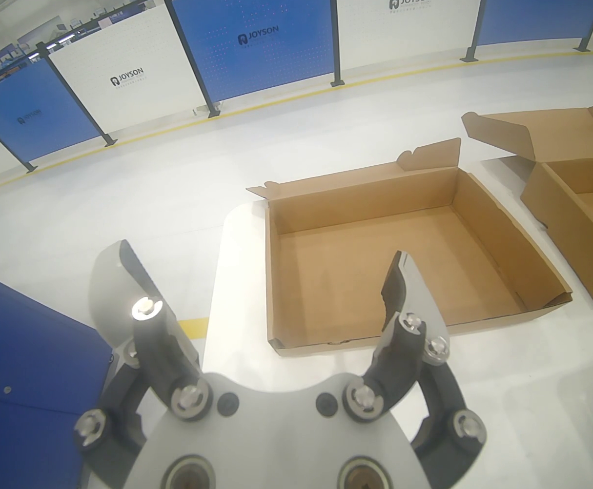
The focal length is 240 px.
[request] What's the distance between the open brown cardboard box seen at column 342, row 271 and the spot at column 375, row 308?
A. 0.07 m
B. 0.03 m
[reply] A
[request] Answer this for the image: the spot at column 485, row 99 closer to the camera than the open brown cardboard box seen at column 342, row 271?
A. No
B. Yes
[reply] A
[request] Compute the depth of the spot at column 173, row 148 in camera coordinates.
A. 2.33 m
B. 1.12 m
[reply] A
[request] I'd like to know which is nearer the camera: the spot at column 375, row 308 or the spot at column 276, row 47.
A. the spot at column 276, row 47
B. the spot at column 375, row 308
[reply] B
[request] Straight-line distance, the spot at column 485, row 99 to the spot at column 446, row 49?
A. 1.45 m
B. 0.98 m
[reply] B
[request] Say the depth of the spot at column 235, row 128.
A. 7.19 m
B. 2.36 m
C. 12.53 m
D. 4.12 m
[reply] B
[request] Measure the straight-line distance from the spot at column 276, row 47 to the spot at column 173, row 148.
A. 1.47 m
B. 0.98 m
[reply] A
